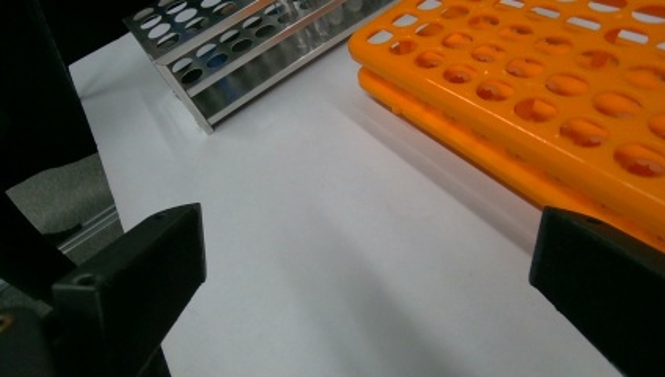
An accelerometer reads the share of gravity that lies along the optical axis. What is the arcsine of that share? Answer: 52 degrees.
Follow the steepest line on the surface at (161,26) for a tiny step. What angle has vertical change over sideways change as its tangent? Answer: 1 degree.
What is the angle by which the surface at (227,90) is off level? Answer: 23 degrees.
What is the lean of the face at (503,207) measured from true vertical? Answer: 90 degrees.
